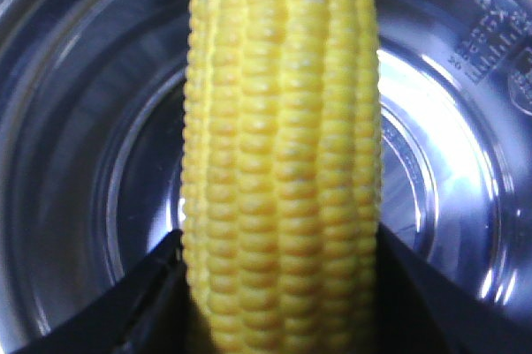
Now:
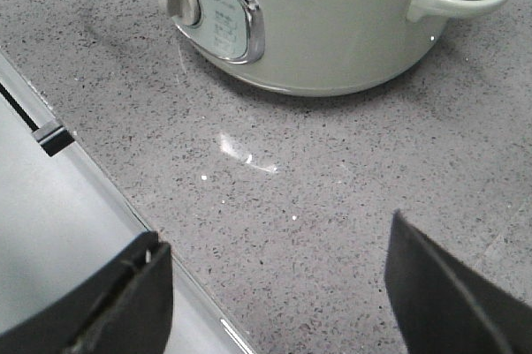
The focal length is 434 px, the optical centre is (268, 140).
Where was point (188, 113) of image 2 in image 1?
out of view
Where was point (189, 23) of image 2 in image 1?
out of view
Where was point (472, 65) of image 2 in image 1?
out of view
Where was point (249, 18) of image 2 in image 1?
out of view
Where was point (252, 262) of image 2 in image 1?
out of view
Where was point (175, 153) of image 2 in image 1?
out of view
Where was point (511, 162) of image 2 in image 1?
out of view
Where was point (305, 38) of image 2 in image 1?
out of view
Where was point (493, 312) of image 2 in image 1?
on the gripper
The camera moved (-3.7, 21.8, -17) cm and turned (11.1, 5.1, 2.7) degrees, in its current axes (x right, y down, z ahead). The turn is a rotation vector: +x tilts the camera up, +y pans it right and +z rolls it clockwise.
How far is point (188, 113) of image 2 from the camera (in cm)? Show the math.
In image 1: out of view, so can't triangulate
Estimated depth ≈ 35.0 cm
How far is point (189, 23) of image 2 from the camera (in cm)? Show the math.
In image 1: out of view, so can't triangulate
Estimated depth ≈ 30.2 cm
